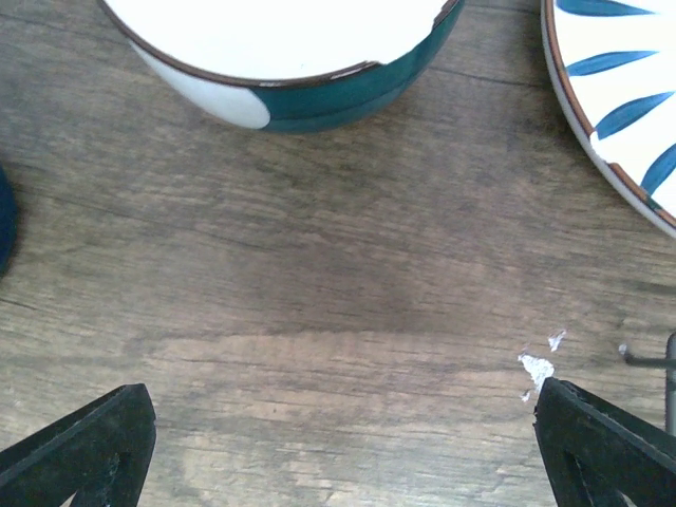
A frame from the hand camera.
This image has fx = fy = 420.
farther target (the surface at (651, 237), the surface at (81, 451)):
surface at (651, 237)
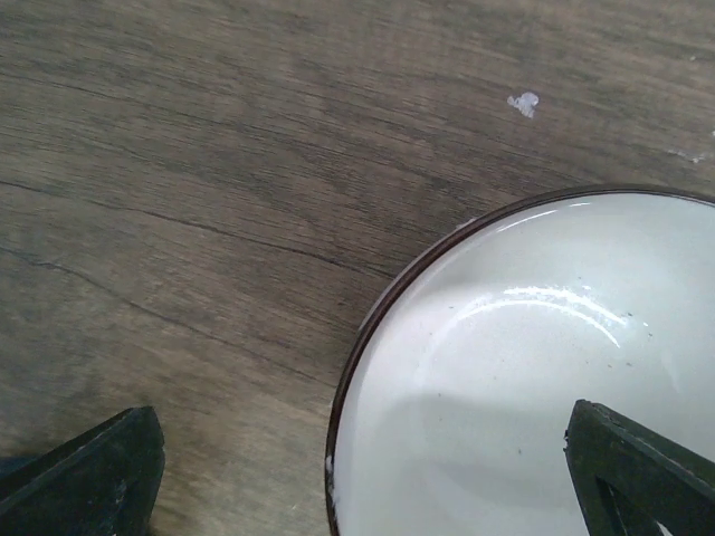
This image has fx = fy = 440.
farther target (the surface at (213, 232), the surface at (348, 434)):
surface at (213, 232)
